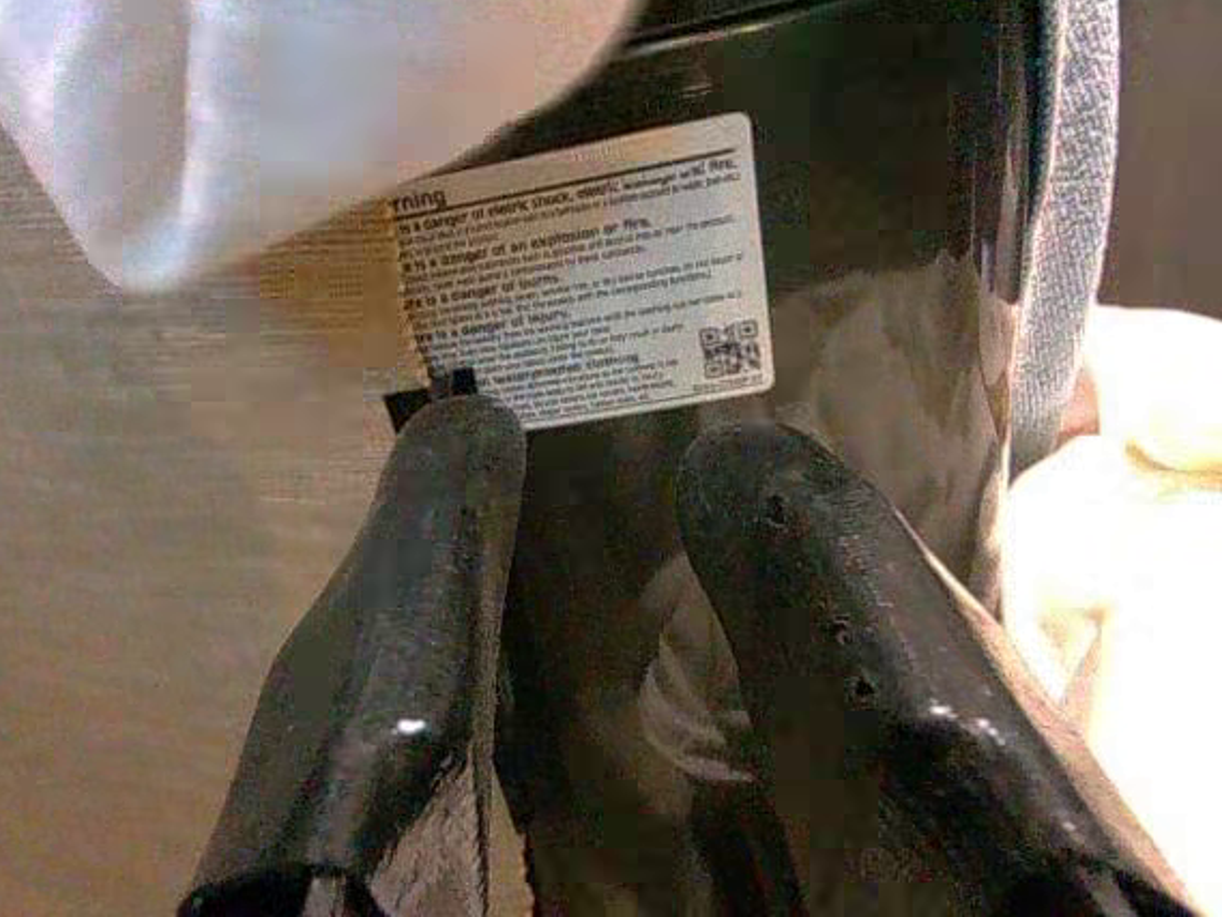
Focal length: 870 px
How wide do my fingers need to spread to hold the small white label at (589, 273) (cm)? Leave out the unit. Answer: 5.5
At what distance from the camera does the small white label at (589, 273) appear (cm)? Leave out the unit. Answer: 13.2
